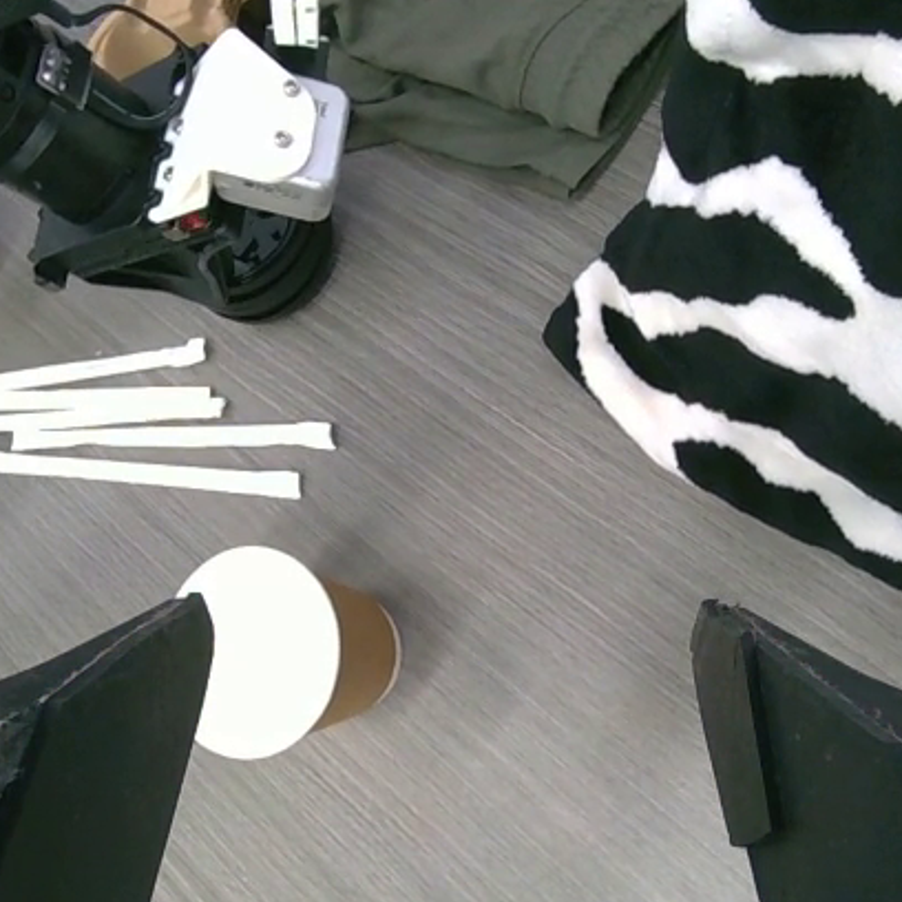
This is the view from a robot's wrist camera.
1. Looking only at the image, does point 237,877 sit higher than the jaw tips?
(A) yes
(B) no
(B) no
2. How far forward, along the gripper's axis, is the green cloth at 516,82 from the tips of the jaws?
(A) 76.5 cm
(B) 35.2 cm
(B) 35.2 cm
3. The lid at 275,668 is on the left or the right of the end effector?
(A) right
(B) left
(B) left
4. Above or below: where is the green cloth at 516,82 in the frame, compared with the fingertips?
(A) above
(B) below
(A) above
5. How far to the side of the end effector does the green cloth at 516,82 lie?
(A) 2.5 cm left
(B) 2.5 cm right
(B) 2.5 cm right
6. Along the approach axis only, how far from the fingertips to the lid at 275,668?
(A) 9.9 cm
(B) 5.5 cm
(A) 9.9 cm
